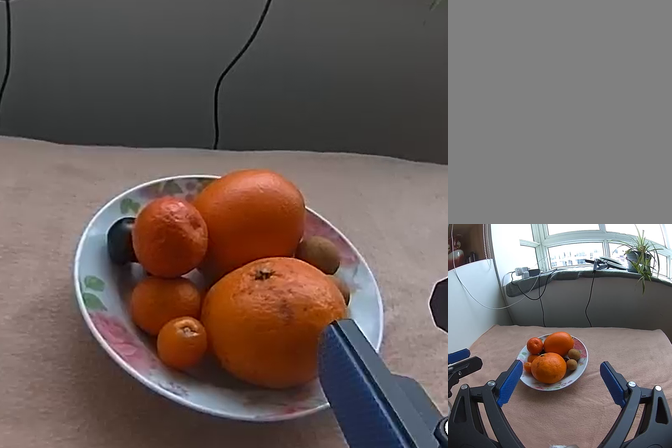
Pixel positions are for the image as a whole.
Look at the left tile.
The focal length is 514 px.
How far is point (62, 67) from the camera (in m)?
0.508
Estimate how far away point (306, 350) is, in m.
0.219
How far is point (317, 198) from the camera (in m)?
0.406
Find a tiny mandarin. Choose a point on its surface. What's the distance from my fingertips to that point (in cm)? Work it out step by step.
Where the fingertips would meet: at (152, 322), depth ≈ 13.1 cm
Tiny mandarin: at (181, 342), depth ≈ 23.3 cm
Forward = object depth - fingertip depth = 23.3 - 13.1 = 10.2 cm
Right of the fingertips ≈ 1.3 cm
Down from the fingertips ≈ 3.7 cm
Total distance = √(forward² + right² + down²) = √(10.2² + 1.3² + 3.7²) = 10.9 cm
